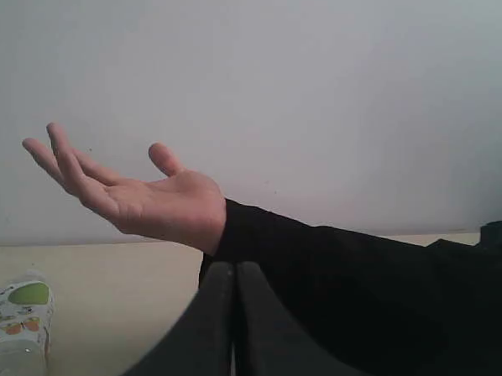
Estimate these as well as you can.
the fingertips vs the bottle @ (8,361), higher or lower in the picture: Higher.
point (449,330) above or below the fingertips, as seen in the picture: Below.
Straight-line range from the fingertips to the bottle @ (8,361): 35cm.
